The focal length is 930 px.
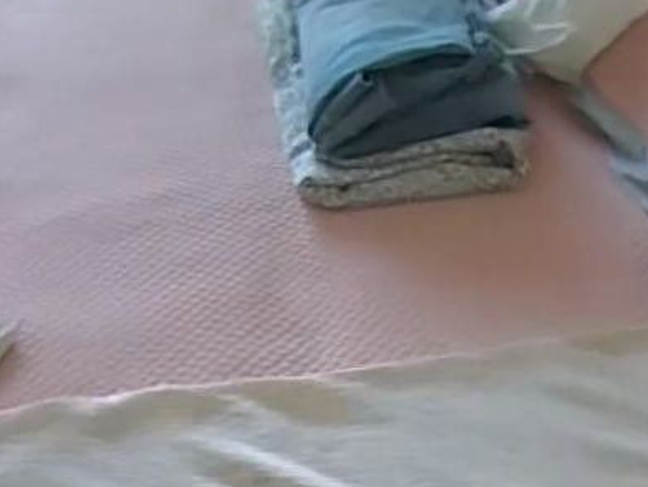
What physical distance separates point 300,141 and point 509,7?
241 millimetres

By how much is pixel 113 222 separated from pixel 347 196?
194 millimetres

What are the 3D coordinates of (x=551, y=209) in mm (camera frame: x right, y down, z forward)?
(182, -27, 749)

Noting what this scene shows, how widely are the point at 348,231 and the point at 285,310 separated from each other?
3.82 inches

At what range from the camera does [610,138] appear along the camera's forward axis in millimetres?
792

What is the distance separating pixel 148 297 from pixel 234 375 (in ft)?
0.349

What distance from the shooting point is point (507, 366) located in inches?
24.66

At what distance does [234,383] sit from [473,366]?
16.1 centimetres

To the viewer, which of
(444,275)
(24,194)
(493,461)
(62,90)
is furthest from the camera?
(62,90)

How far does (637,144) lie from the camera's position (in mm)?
775

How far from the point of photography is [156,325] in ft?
2.229

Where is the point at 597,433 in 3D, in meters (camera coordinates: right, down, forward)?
(0.169, 0.117, 0.581)

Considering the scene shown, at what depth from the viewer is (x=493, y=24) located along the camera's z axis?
0.881 metres

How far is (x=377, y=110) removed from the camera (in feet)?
2.488

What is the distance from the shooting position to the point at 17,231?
770mm

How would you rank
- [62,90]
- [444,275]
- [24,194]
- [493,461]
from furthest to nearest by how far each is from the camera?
1. [62,90]
2. [24,194]
3. [444,275]
4. [493,461]

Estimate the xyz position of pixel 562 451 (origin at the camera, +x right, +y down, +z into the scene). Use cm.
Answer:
(14.5, 12.7, 57.4)

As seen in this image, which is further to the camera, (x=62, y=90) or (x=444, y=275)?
(x=62, y=90)

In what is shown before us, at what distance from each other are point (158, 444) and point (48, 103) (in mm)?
465

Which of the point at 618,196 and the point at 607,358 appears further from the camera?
the point at 618,196

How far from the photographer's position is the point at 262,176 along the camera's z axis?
2.616 ft

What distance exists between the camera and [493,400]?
0.605 metres

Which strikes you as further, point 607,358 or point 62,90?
point 62,90
